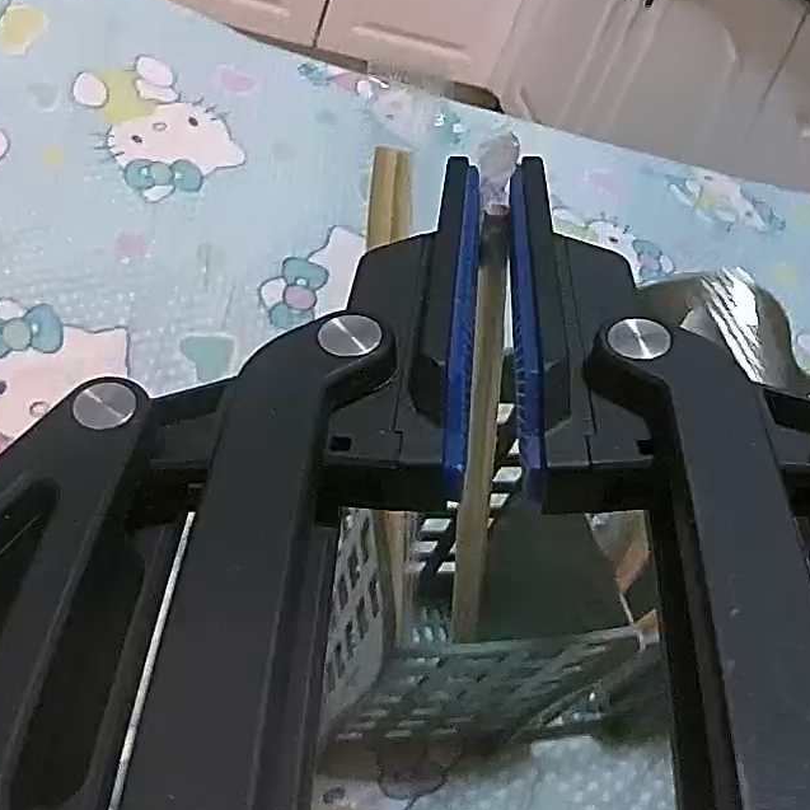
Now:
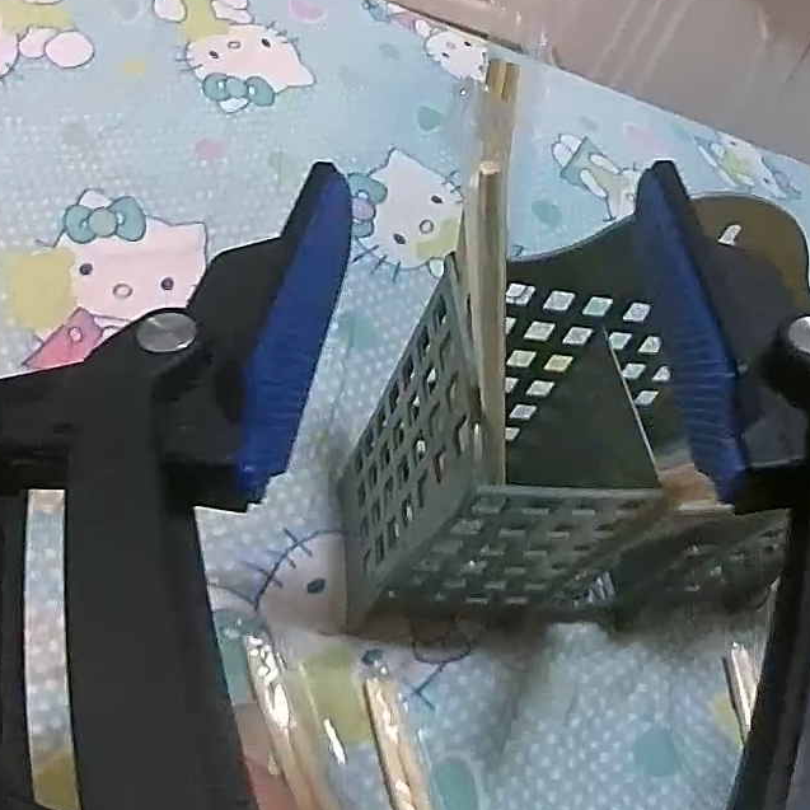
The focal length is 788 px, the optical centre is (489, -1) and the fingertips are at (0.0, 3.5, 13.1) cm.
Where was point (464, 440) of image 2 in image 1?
[376, 601]
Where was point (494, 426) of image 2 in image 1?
[395, 599]
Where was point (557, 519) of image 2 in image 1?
[510, 665]
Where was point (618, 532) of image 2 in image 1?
[592, 665]
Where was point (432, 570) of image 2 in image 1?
[382, 715]
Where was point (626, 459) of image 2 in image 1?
[588, 589]
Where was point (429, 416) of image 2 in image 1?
[351, 557]
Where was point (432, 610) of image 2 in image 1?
[399, 743]
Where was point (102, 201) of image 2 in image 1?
[16, 311]
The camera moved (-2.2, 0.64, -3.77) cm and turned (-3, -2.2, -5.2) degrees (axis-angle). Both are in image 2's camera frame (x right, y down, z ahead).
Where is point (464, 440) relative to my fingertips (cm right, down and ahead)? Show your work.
In image 1: (376, 601)
Lens distortion: too large to triangulate
Depth ≈ 17.1 cm
Right of the camera ≈ -0.6 cm
Down from the camera ≈ 10.8 cm
Offset = (right, down, depth) − fingertips = (-0.6, 10.8, 17.1) − (0.0, 3.5, 13.1) = (-0.6, 7.3, 4.0) cm
Between the fingers? no
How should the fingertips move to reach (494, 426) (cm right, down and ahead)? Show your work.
In image 1: (395, 599)
Lens distortion: too large to triangulate
Depth ≈ 16.6 cm
Right of the camera ≈ 0.1 cm
Down from the camera ≈ 10.1 cm
Offset = (right, down, depth) − fingertips = (0.1, 10.1, 16.6) − (0.0, 3.5, 13.1) = (0.1, 6.6, 3.5) cm
Between the fingers? no
